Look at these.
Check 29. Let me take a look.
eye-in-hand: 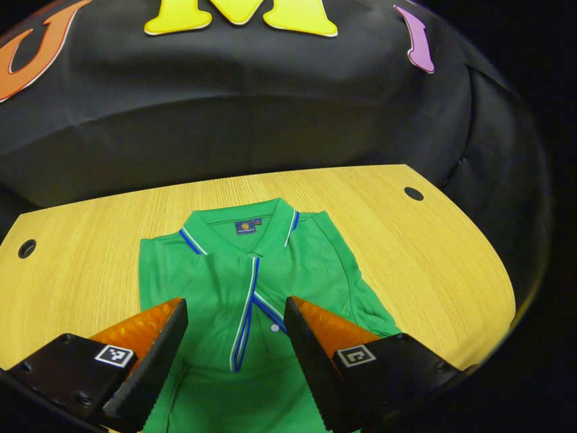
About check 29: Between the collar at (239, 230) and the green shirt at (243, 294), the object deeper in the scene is the collar.
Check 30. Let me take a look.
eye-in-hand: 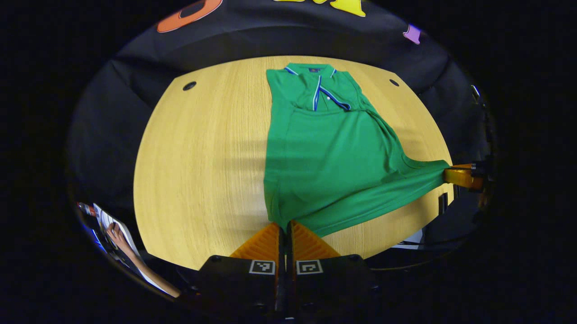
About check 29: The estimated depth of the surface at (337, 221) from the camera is 32.0 centimeters.
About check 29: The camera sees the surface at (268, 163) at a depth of 40.7 centimeters.
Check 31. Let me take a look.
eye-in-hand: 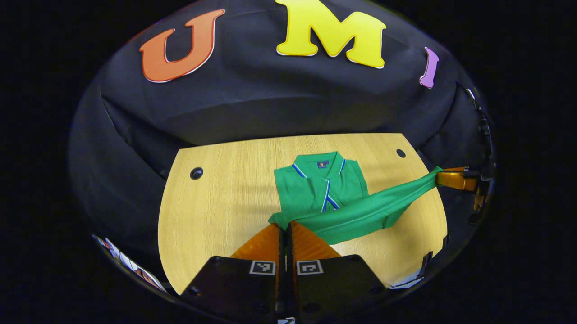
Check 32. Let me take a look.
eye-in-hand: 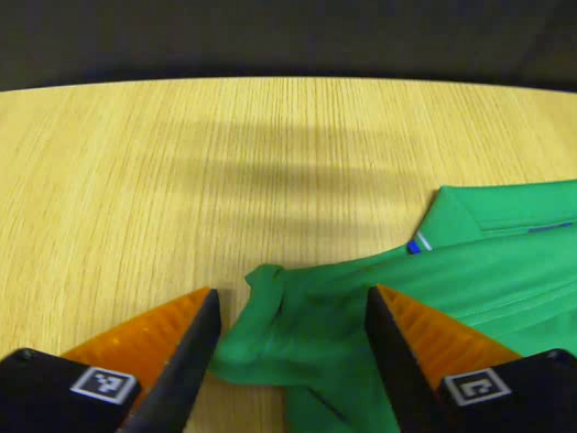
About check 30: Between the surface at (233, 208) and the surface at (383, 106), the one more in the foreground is the surface at (233, 208).
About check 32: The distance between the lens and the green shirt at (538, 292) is 14.7 centimeters.
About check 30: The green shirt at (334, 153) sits 23.0 centimeters from the camera.
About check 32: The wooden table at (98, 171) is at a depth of 18.9 centimeters.
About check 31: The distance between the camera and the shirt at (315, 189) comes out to 37.9 centimeters.
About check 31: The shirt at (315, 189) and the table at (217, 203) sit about 27.8 centimeters from each other.
